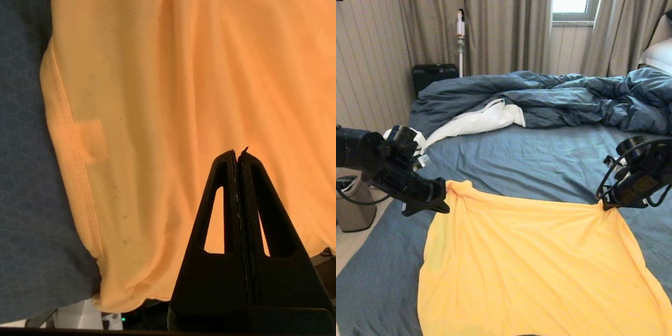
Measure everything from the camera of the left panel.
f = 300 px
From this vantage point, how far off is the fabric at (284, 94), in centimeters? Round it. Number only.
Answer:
21
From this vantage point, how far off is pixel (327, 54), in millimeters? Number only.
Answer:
217
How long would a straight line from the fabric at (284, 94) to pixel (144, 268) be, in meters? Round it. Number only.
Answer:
0.16
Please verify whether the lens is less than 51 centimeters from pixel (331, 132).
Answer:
yes
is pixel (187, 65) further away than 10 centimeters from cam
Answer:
yes
